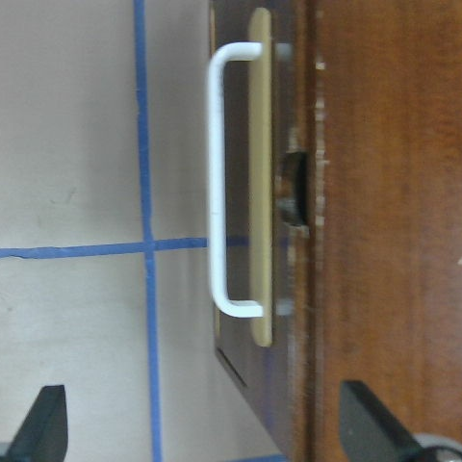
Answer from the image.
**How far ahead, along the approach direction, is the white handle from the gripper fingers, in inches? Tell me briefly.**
4.9 inches.

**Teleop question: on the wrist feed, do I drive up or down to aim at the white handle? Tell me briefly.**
Looks like up.

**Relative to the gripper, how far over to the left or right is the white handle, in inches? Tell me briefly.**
Roughly 1.2 inches right for the white handle.

